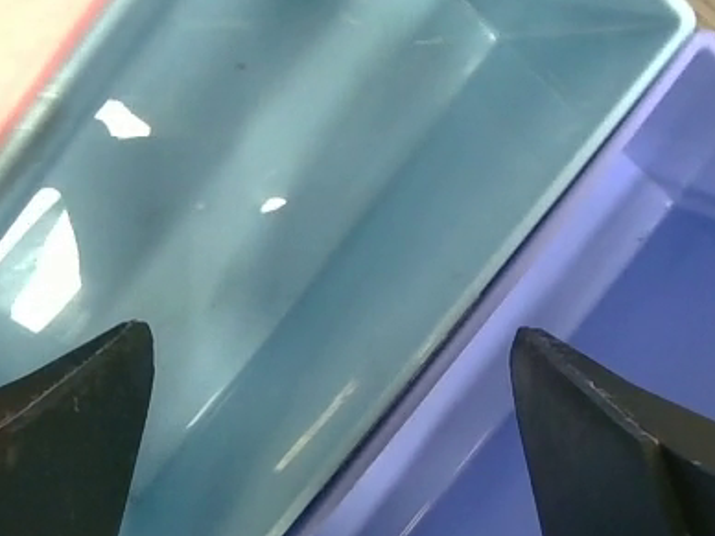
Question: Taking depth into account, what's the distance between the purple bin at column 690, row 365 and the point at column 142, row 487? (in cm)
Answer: 14.3 centimetres.

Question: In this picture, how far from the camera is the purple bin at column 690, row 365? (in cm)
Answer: 17.2 centimetres.

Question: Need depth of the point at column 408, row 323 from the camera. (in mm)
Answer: 133 millimetres.

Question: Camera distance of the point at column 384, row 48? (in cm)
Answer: 17.7 centimetres.

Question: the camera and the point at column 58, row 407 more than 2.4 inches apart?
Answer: Yes.

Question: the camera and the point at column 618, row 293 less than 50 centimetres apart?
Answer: Yes.

